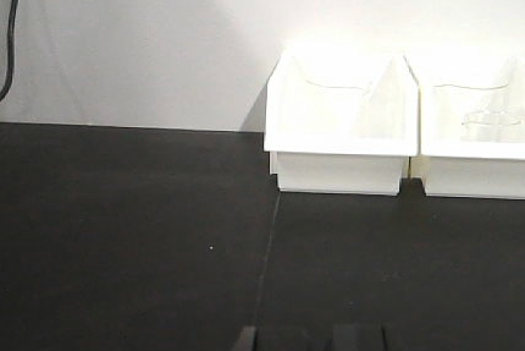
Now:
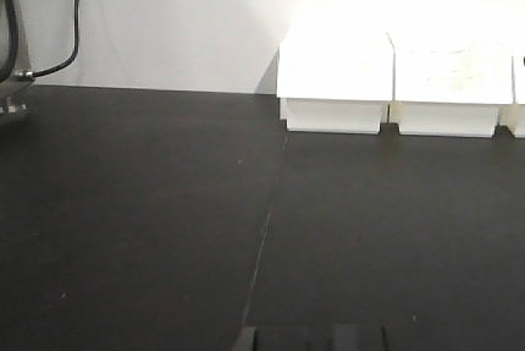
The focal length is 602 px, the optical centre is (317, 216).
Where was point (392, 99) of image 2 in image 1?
[417, 153]
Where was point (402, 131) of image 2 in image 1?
[428, 192]
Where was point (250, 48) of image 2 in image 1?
[234, 75]
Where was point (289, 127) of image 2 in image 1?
[282, 187]
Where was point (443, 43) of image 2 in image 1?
[474, 70]
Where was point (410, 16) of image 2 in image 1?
[433, 37]
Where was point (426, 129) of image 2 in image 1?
[460, 189]
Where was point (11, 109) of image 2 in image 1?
out of view
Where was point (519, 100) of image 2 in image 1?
out of view
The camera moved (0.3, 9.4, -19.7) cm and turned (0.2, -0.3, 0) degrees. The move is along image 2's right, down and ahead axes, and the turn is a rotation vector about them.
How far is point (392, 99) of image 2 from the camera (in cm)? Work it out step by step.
Match in image 1: (417, 153)
Lens distortion: small
Corrected for the turn = (417, 153) rotated by (-0.2, 0.3, 0) degrees = (420, 155)
Shift in y = 155 − 99 = 56 px
Pixels from centre = 155 − 216 = -61 px
Depth = (focal length × move down − pixels from centre × move ahead) / shift = (602 × 9.4 − (-61) × (-19.7)) / 56 = (5658.8 − 1201.7) / 56 = 4457.1 / 56 = 79.6 cm
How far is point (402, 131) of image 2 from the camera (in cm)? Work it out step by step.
Match in image 1: (428, 192)
Lens distortion: small
Corrected for the turn = (428, 192) rotated by (-0.2, 0.3, 0) degrees = (431, 194)
Shift in y = 194 − 131 = 63 px
Pixels from centre = 194 − 216 = -22 px
Depth = (focal length × move down − pixels from centre × move ahead) / shift = (602 × 9.4 − (-22) × (-19.7)) / 63 = (5658.8 − 433.4) / 63 = 5225.4 / 63 = 82.9 cm
